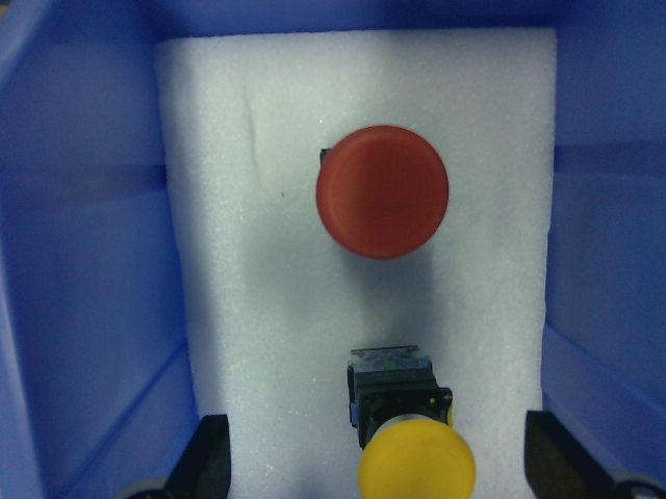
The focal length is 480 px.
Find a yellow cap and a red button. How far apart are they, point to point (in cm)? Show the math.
Yellow cap: at (417, 460), depth ≈ 15.1 cm
Red button: at (382, 184), depth ≈ 13.6 cm
Gap in the image plane ≈ 8.5 cm
Depth gap = 15.1 − 13.6 = 1.5 cm
Straight-line distance = √(gap in the image plane² + depth gap²) = √(8.5² + 1.5²) = 8.6 cm
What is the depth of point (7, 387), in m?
0.12
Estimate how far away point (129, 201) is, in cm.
18.1
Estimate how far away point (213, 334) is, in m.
0.22
